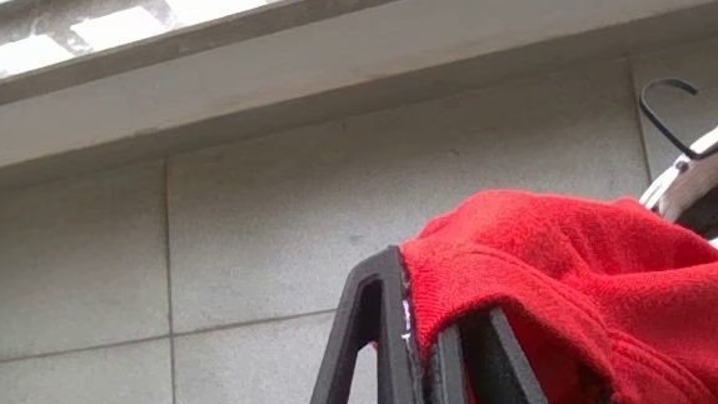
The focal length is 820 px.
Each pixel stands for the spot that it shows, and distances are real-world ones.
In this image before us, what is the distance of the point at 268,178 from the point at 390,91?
197 millimetres

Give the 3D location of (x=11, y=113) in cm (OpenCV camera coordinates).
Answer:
(-41.0, -10.3, 95.8)

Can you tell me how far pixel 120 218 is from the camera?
1.117 meters

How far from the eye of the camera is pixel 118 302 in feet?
3.554

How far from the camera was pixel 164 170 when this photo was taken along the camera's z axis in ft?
3.664

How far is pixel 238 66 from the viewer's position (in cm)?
91.6

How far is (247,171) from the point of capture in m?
1.081

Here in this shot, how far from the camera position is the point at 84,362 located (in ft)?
3.521

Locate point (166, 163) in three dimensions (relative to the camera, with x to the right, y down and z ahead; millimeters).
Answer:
(-266, -52, 1119)

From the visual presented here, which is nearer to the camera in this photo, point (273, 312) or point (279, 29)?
point (279, 29)

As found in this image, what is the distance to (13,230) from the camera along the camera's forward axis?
3.813 ft

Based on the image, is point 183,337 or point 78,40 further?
point 183,337

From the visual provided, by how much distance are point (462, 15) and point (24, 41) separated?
1.518ft

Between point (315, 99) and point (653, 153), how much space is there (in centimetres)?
39.8

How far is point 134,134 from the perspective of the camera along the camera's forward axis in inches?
41.51

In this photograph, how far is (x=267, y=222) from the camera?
1.053 metres

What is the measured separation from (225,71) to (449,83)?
0.879 feet

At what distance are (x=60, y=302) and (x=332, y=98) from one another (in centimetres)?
47.5

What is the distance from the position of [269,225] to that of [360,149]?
15.2cm

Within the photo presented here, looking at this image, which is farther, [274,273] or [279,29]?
[274,273]

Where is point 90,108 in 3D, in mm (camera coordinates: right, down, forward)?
(-321, -110, 972)
